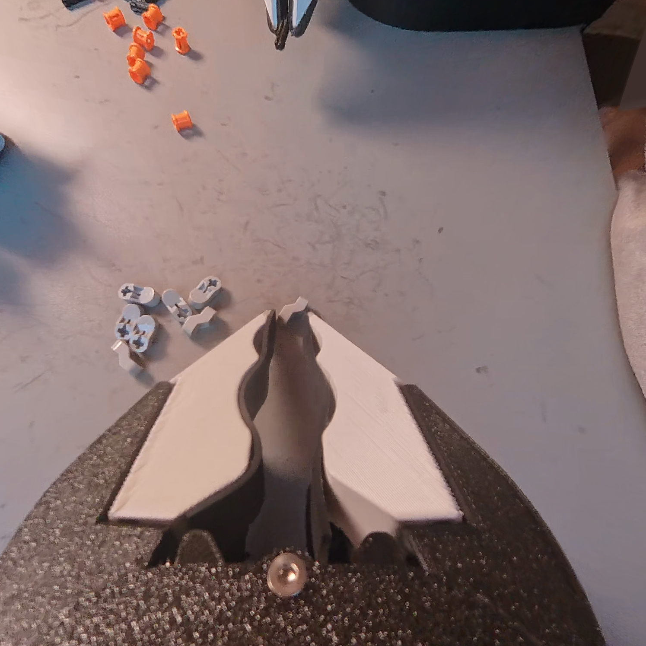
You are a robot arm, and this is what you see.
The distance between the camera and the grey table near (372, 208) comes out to eighteen centimetres.
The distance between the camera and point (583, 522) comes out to fifteen centimetres.
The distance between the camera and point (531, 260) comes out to nineteen centimetres.
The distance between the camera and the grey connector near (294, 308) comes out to sixteen centimetres.
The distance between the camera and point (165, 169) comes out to seventeen centimetres.
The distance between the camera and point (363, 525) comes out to seven centimetres.
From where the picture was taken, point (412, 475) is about seven centimetres away.
